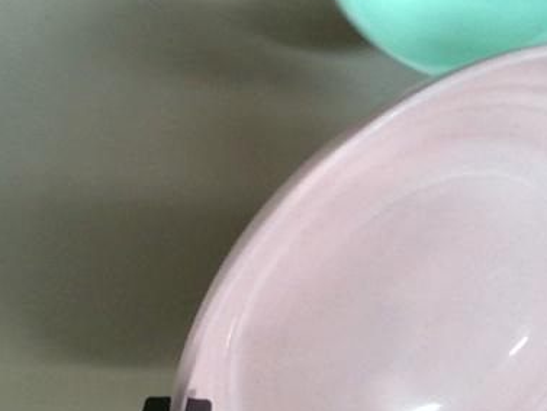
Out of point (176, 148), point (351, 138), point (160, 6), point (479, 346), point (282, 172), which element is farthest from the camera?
point (282, 172)

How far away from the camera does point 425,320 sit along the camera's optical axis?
18.4 centimetres

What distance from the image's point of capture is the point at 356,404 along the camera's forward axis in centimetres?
18.7

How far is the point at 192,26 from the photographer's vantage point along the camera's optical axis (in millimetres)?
266

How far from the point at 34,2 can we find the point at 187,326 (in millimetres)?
189

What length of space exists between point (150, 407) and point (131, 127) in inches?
6.37

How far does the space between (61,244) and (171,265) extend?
60mm

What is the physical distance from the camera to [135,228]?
294 mm

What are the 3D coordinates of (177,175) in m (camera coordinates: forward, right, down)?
(0.290, -0.050, -0.016)

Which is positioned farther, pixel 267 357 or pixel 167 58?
pixel 167 58

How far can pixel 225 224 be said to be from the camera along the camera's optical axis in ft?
1.01

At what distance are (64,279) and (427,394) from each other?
194 mm

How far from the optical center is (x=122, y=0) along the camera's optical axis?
25.3 centimetres

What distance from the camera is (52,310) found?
29.8 cm

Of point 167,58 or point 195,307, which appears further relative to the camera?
point 195,307

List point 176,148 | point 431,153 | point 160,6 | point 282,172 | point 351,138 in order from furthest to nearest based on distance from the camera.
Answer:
point 282,172 → point 176,148 → point 160,6 → point 431,153 → point 351,138

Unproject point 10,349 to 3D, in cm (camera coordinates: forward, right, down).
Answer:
(30.0, -14.8, 8.1)

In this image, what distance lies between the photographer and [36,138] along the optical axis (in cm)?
26.4

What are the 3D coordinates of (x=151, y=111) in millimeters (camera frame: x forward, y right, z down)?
(274, -60, -46)

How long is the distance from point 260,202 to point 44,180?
0.11 m

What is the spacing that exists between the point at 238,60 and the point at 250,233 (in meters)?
0.16

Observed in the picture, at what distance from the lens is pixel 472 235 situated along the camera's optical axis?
6.93 inches

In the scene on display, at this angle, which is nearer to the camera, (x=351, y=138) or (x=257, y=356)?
(x=351, y=138)
